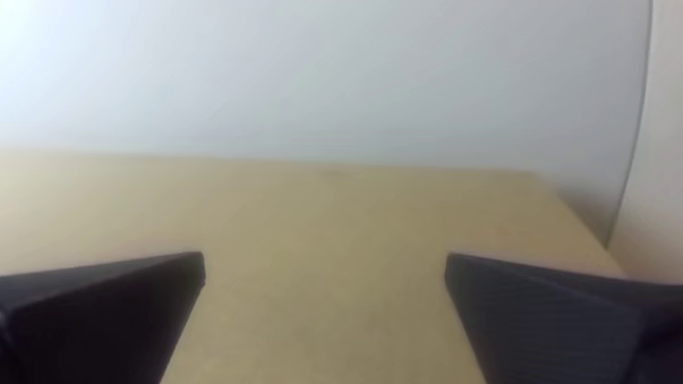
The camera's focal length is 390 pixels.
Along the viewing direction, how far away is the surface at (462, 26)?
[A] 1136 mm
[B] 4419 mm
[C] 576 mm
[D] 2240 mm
C
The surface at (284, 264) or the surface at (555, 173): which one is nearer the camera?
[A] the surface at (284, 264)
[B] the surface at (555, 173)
A
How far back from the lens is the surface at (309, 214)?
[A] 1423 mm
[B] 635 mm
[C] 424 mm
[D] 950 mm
C
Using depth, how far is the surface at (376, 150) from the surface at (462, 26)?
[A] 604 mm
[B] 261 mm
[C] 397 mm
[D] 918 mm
B
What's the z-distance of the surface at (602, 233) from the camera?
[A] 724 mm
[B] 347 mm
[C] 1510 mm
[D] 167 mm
A
